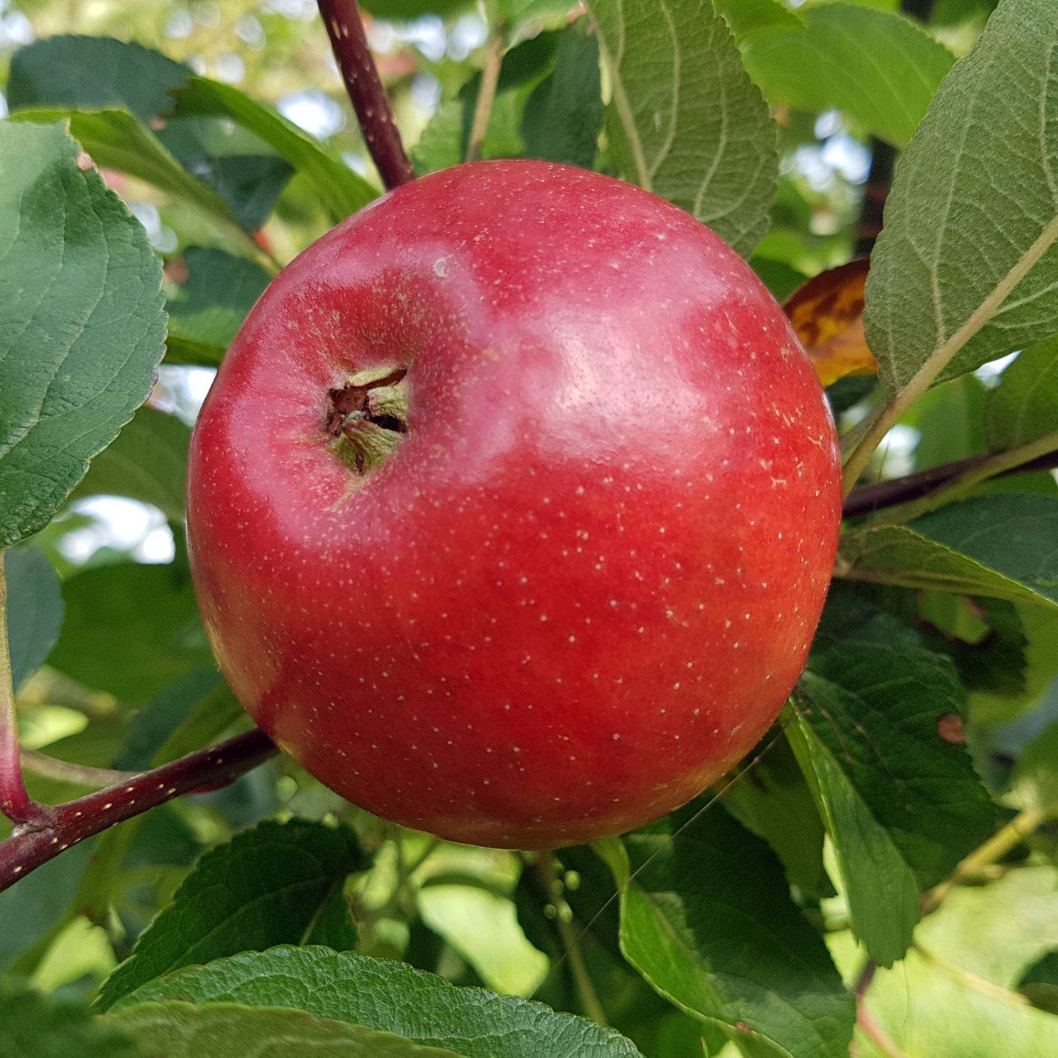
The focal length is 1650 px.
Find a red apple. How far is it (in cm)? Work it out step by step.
Position in the image: (516, 506)
Edges: (495, 844), (533, 162)
Size in the image = √((533 - 495)² + (844 - 162)²) = 683 px
True size ≈ 7.6 cm
Distance = focal length × true size / size in the image = 1650 × 7.6 / 683 = 18.4 cm
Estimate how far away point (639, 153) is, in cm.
23.4
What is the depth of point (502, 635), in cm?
17.7
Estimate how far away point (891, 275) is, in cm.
20.9
